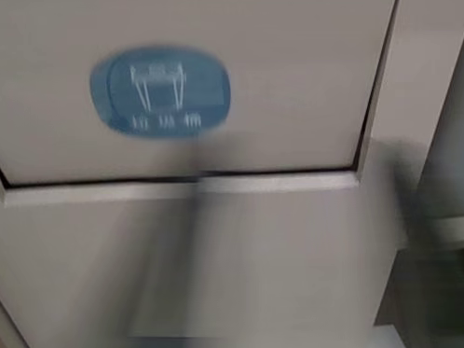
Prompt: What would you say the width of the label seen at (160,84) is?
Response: About 0.098 m, judging by the image.

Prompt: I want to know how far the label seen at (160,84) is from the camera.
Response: It's 0.425 m away.

